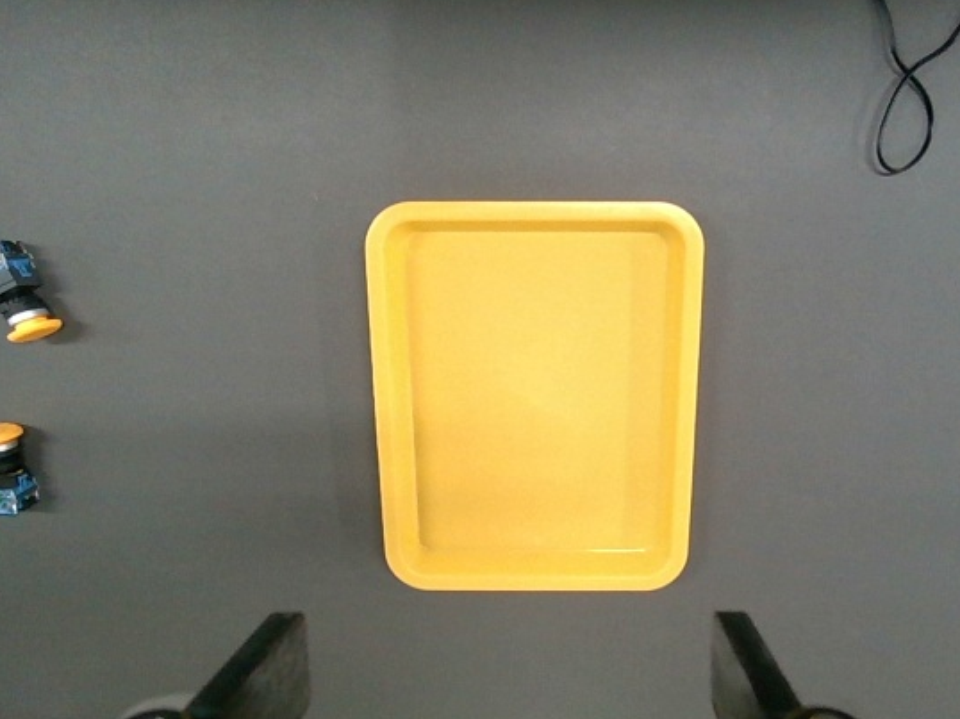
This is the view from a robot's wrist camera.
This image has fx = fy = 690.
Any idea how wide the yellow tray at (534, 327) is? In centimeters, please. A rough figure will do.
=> 26 centimeters
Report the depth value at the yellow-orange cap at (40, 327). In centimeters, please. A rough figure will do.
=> 57 centimeters
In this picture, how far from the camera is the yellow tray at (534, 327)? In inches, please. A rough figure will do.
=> 23 inches
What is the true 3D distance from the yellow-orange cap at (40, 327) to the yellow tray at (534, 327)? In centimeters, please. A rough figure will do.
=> 41 centimeters
